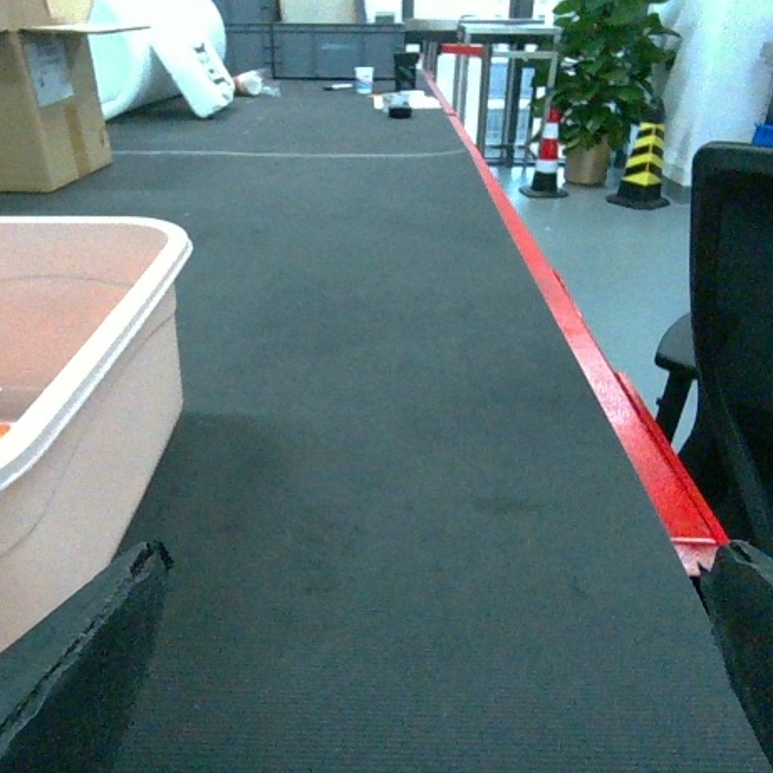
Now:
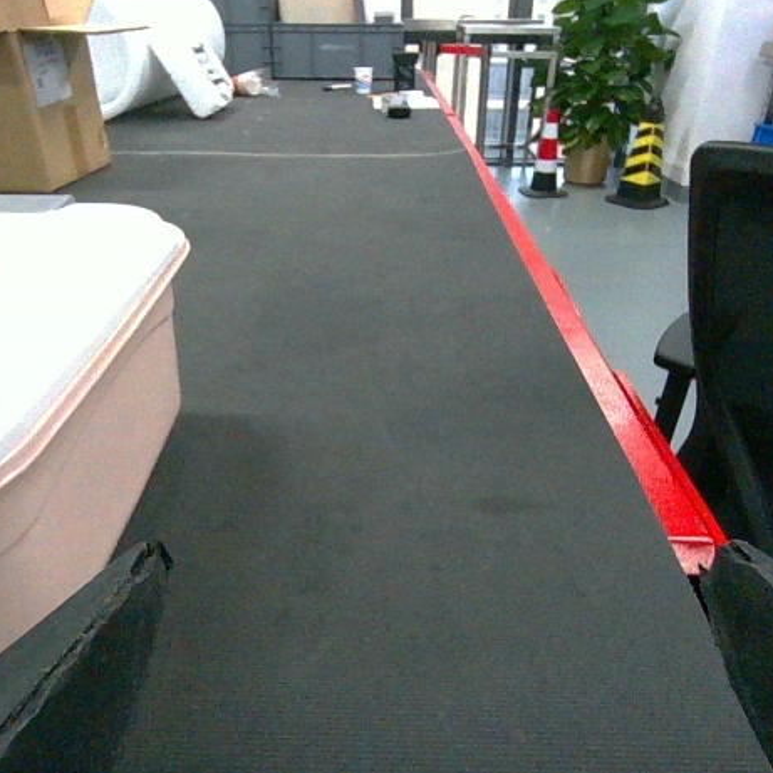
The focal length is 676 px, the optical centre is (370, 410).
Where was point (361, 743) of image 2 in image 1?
[363, 744]
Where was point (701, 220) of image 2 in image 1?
[702, 220]
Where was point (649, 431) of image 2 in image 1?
[651, 432]
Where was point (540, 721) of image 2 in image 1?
[543, 723]
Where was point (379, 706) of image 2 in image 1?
[382, 707]
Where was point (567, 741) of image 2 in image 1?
[570, 743]
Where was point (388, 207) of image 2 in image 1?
[389, 207]
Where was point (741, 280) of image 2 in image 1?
[743, 281]
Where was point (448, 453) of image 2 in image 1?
[450, 454]
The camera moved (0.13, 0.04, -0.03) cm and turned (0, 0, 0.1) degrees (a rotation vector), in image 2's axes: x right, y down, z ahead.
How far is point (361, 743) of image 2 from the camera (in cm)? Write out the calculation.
Match in image 1: (363, 744)
Lens distortion: small
Corrected for the turn = (363, 744) rotated by (0, 0, -0.1) degrees = (364, 744)
Parallax in x = 364 − 361 = 3 px, too small to triangulate
Depth by eye ≈ 31.0 cm
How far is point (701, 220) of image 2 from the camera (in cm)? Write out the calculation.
Match in image 1: (702, 220)
Lens distortion: small
Corrected for the turn = (702, 220) rotated by (0, 0, -0.1) degrees = (702, 219)
Parallax in x = 702 − 701 = 1 px, too small to triangulate
Depth by eye ≈ 72.7 cm
